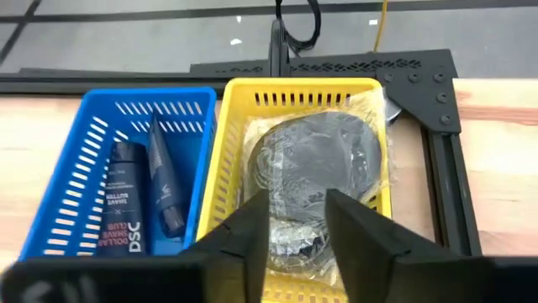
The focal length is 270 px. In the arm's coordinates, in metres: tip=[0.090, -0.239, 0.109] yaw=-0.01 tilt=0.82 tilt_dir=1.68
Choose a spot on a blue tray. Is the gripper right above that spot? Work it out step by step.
Blue tray: at (58, 176)
Spot straight below the gripper: (301, 227)
Error right in the image ≈ -0.174 m
Error up in the image ≈ 0.039 m
Image right, in the arm's axes = (cos(yaw), sin(yaw)) = (cos(-0.01), sin(-0.01)) = (1.000, -0.010)
Image up, in the arm's axes = (-sin(yaw), cos(yaw)) = (0.010, 1.000)
Move = error right × image right + error up × image up = -0.174 × (1.000, -0.010) + 0.039 × (0.010, 1.000) = (-0.174, 0.041) m
New position = tip + move = (0.090, -0.239) + (-0.174, 0.041) = (-0.084, -0.198) m
Distance to move = √((-0.174)² + 0.041²) = 0.179 m
Lined up (within 0.02 m)? 0.179 ≥ 0.02, so no
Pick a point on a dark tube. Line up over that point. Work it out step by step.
Dark tube: at (164, 189)
Spot straight below the gripper: (301, 227)
Error right in the image ≈ -0.105 m
Error up in the image ≈ 0.035 m
Image right, in the arm's axes = (cos(yaw), sin(yaw)) = (cos(-0.01), sin(-0.01)) = (1.000, -0.010)
Image up, in the arm's axes = (-sin(yaw), cos(yaw)) = (0.010, 1.000)
Move = error right × image right + error up × image up = -0.105 × (1.000, -0.010) + 0.035 × (0.010, 1.000) = (-0.105, 0.036) m
New position = tip + move = (0.090, -0.239) + (-0.105, 0.036) = (-0.015, -0.203) m
Distance to move = √((-0.105)² + 0.036²) = 0.111 m
Lined up before moving (within 0.02 m)? 0.111 ≥ 0.02, so no
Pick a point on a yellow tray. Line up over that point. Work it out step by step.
Yellow tray: at (293, 84)
Spot straight below the gripper: (301, 227)
Error right in the image ≈ -0.001 m
Error up in the image ≈ 0.105 m
Image right, in the arm's axes = (cos(yaw), sin(yaw)) = (cos(-0.01), sin(-0.01)) = (1.000, -0.010)
Image up, in the arm's axes = (-sin(yaw), cos(yaw)) = (0.010, 1.000)
Move = error right × image right + error up × image up = -0.001 × (1.000, -0.010) + 0.105 × (0.010, 1.000) = (0.000, 0.105) m
New position = tip + move = (0.090, -0.239) + (0.000, 0.105) = (0.090, -0.134) m
Distance to move = √(0.000² + 0.105²) = 0.105 m
Lined up before moving (within 0.02 m)? 0.105 ≥ 0.02, so no
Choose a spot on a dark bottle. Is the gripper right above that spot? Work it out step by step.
Dark bottle: at (122, 214)
Spot straight below the gripper: (301, 227)
Error right in the image ≈ -0.145 m
Error up in the image ≈ 0.020 m
Image right, in the arm's axes = (cos(yaw), sin(yaw)) = (cos(-0.01), sin(-0.01)) = (1.000, -0.010)
Image up, in the arm's axes = (-sin(yaw), cos(yaw)) = (0.010, 1.000)
Move = error right × image right + error up × image up = -0.145 × (1.000, -0.010) + 0.020 × (0.010, 1.000) = (-0.145, 0.021) m
New position = tip + move = (0.090, -0.239) + (-0.145, 0.021) = (-0.055, -0.218) m
Distance to move = √((-0.145)² + 0.021²) = 0.147 m
Lined up (within 0.02 m)? 0.147 ≥ 0.02, so no
